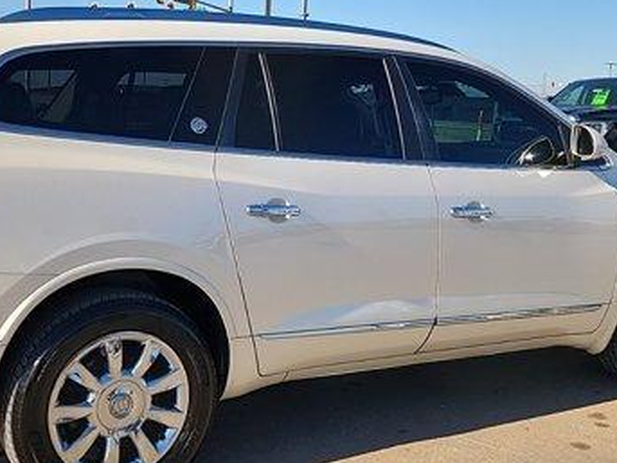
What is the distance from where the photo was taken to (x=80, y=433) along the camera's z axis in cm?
322

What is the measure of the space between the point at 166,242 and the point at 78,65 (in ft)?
2.31

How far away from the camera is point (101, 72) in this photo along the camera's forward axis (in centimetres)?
330

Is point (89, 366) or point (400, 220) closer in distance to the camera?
point (89, 366)

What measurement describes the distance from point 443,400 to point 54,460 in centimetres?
219

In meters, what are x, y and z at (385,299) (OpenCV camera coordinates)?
(0.32, 0.28, 3.84)

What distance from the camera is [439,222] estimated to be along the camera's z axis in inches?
155

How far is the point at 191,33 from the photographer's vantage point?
3533 millimetres

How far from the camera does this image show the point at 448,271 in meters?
4.00

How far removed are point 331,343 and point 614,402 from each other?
1.83 m

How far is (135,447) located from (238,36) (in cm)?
162

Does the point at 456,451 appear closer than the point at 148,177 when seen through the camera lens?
No

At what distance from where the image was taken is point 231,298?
135 inches

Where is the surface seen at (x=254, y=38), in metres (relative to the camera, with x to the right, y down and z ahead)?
(-0.22, -0.76, 3.67)

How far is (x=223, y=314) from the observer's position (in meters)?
3.44

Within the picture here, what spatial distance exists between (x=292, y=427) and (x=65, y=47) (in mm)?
1990

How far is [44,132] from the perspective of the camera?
3118 millimetres

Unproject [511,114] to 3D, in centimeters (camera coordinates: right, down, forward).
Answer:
(95, -55, 445)

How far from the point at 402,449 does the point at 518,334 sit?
2.69 ft

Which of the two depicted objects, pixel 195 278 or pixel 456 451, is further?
pixel 456 451

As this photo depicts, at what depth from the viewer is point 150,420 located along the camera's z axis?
3339 mm
